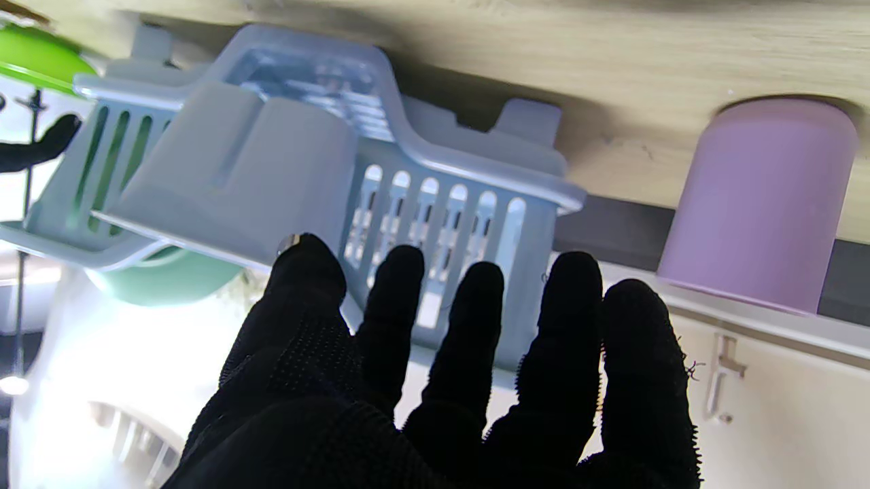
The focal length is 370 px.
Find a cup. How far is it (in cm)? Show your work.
Pixel: (758, 204)
Edge pixels: (735, 299), (786, 95)
Size in pixels = sqrt((786 - 735)^2 + (299 - 95)^2) = 210 px
Real size ≈ 10.6 cm
Distance = focal length * real size / size in pixels = 370 * 10.6 / 210 = 18.7 cm
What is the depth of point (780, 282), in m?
0.173
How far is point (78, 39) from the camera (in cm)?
39.4
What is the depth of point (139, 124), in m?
0.282
